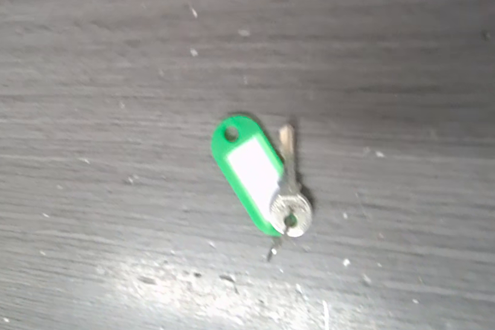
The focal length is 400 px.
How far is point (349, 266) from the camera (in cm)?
15.5
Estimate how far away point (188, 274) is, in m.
0.18
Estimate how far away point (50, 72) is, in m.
0.19
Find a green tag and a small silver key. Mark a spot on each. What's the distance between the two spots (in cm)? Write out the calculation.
Green tag: at (249, 162), depth ≈ 16.1 cm
Small silver key: at (290, 210), depth ≈ 15.7 cm
Offset across the image ≈ 2.3 cm
Depth offset = 16.1 - 15.7 = 0.4 cm
Total distance = sqrt(offset across the image^2 + depth offset^2) = sqrt(2.3^2 + 0.4^2) = 2.3 cm
